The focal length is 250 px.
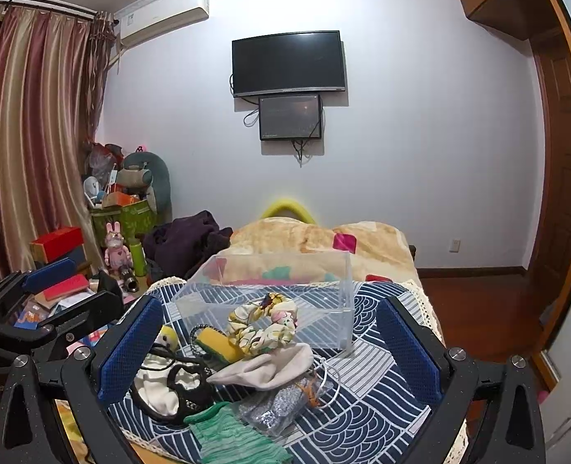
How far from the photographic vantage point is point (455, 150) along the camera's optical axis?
55.39 inches

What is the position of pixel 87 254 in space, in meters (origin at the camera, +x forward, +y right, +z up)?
(1.467, -1.451, -0.170)

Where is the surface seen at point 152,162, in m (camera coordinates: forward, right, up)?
(1.687, -0.994, 0.526)

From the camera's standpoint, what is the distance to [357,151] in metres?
1.54

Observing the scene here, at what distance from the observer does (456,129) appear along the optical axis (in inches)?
53.48

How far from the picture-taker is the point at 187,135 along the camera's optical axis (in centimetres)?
168.5

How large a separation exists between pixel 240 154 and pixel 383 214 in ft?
3.48

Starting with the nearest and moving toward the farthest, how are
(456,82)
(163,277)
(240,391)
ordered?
(240,391)
(163,277)
(456,82)

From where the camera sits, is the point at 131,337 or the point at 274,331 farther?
the point at 274,331

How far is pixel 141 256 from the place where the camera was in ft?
3.50

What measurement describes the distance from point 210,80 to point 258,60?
392 mm

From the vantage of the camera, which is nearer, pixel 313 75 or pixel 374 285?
pixel 374 285

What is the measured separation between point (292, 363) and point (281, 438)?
0.09m

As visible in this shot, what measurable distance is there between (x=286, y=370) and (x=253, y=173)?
5.167ft

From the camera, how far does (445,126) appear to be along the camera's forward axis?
4.500 ft

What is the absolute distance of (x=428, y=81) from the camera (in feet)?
4.25

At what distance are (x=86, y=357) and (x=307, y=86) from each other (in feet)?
5.42

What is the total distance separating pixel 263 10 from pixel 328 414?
2080 mm

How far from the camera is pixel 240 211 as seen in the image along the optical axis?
1.81 m

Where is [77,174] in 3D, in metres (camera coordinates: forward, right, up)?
(1.412, -1.555, 0.437)

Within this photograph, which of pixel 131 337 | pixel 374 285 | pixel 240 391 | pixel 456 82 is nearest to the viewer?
pixel 131 337

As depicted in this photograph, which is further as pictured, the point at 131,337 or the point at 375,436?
the point at 375,436

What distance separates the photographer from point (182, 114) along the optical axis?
1.64 meters
